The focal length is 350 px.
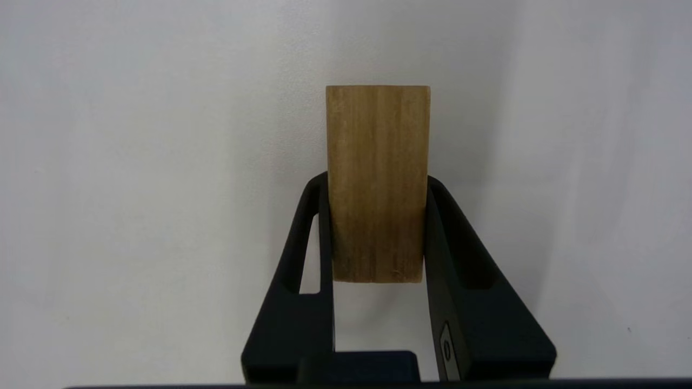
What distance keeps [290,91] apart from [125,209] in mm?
78

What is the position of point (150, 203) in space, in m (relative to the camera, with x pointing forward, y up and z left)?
(0.131, -0.002, 0.076)

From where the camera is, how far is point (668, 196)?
13.2 cm

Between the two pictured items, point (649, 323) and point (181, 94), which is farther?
point (649, 323)

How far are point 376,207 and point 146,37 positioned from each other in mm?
97

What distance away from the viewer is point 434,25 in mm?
117

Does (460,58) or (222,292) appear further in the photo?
(222,292)

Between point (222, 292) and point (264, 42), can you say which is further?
point (222, 292)

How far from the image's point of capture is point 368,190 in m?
0.10

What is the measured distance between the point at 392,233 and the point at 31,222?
13.8 cm

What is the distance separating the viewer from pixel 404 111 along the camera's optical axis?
0.315ft

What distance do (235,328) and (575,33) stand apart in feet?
0.55

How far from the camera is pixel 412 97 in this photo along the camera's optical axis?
95mm

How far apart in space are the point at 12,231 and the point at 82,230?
0.03 meters

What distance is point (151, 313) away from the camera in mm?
143

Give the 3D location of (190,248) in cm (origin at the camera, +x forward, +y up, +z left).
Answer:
(13.6, -1.9, 6.3)

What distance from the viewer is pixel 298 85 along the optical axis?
121 millimetres

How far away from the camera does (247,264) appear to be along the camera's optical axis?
0.14 m

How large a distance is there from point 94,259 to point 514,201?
0.17 m

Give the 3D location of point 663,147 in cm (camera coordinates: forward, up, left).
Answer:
(12.7, 1.9, -11.5)

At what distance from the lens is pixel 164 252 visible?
13.6 centimetres
